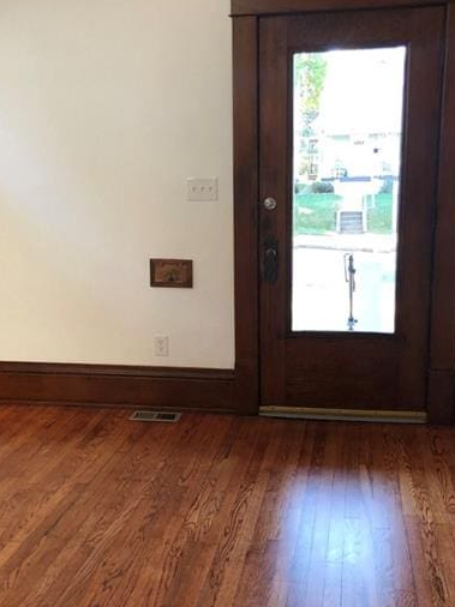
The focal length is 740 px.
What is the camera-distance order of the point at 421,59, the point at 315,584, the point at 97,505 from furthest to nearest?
1. the point at 421,59
2. the point at 97,505
3. the point at 315,584

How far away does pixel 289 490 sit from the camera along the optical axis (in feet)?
10.3

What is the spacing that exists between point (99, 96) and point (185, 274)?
3.38 ft

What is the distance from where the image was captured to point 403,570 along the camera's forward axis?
8.38 feet

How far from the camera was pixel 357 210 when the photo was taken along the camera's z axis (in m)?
3.75

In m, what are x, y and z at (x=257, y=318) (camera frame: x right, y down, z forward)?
(0.16, 0.08, 3.92)

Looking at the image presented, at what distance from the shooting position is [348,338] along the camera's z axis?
3.88 metres

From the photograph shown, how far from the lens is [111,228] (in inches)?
156

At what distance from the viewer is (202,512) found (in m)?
2.94

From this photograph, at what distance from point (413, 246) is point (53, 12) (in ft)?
7.20

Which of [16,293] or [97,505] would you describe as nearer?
[97,505]

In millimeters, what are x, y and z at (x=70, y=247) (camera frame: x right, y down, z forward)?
(-871, -309, 4035)

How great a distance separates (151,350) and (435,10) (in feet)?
7.23

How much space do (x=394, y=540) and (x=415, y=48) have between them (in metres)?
2.25

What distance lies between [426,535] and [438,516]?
0.16 meters

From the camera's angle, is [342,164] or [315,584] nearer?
[315,584]

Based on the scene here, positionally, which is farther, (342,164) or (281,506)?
(342,164)

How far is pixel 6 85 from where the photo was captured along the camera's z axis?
12.8 feet

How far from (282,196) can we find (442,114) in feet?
2.76

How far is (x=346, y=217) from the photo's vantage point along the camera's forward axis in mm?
3768

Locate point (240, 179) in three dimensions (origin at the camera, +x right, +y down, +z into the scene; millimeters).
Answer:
(65, -633, 3776)

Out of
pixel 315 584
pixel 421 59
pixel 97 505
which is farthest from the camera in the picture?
pixel 421 59

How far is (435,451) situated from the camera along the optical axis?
3529mm
